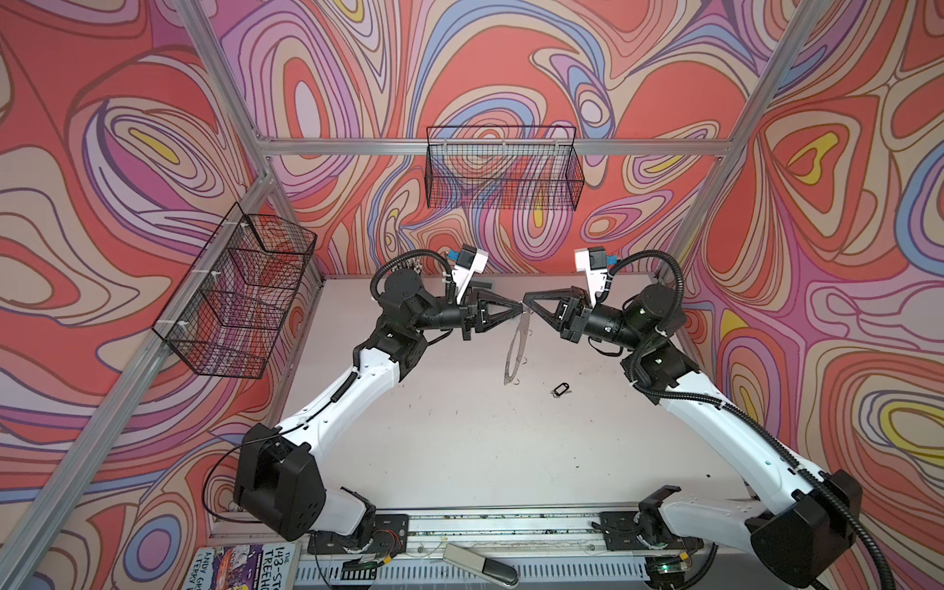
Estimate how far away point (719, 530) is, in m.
0.534
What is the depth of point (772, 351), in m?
0.820
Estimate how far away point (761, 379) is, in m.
0.854
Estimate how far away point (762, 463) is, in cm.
43.1
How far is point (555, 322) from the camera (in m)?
0.593
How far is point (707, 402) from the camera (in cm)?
48.7
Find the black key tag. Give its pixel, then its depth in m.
(559, 390), 0.963 m
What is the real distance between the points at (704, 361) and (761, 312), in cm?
27.8
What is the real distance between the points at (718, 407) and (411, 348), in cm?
44.3
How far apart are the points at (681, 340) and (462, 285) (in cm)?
84.2
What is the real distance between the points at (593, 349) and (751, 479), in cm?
26.3
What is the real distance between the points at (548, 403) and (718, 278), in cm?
59.3
